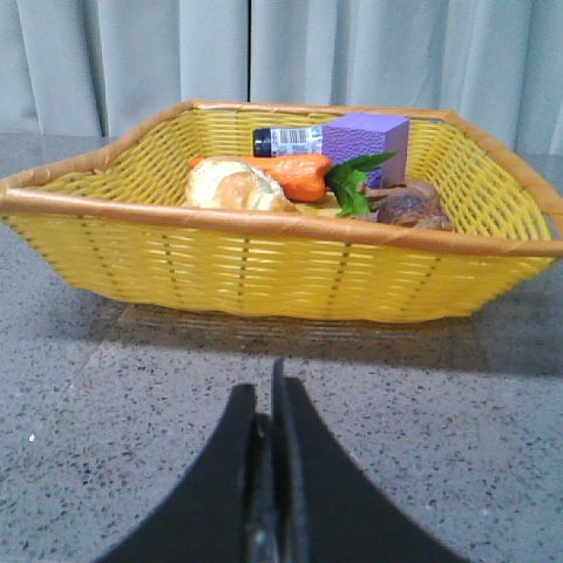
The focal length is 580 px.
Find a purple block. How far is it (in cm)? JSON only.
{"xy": [351, 135], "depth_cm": 50.2}
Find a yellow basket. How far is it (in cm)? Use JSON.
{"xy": [101, 211], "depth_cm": 25.9}
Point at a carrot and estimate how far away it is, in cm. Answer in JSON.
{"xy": [299, 173], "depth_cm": 48.8}
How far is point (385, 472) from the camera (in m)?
0.23
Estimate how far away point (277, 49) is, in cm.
70.1
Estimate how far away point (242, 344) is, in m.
0.31
